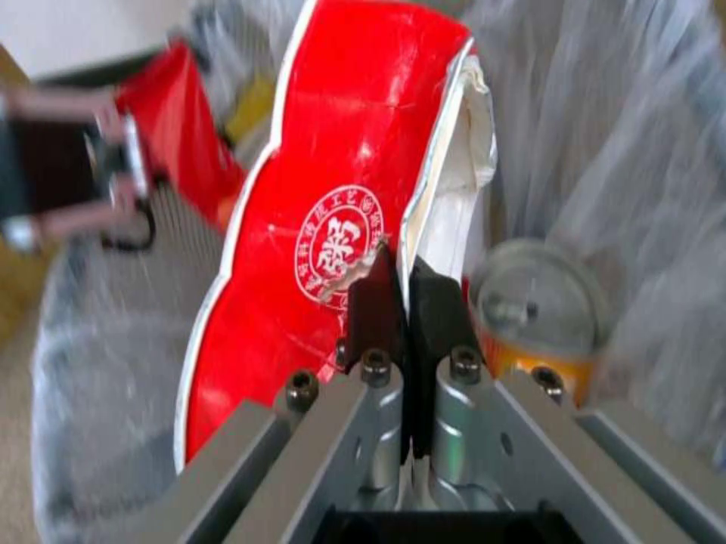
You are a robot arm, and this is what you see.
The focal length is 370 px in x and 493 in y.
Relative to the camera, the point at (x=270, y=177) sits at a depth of 14.5 cm.
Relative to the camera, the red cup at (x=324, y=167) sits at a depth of 14.2 cm.
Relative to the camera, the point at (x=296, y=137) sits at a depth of 14.6 cm.
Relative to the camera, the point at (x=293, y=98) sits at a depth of 14.8 cm.
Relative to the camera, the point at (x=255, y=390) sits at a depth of 12.3 cm.
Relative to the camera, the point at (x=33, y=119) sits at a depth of 13.9 cm.
